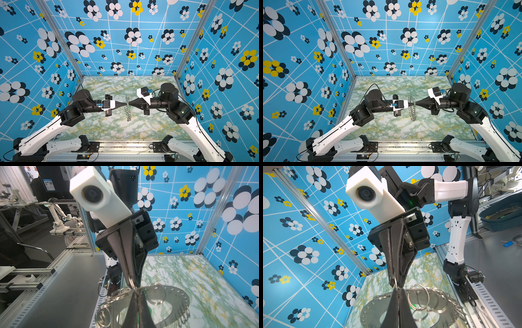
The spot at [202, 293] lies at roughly 558 mm from the camera.
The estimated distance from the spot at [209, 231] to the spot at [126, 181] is 875 mm.
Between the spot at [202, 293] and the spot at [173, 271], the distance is 208 mm.
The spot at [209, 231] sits 766 mm from the camera.
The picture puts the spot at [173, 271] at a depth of 690 mm.
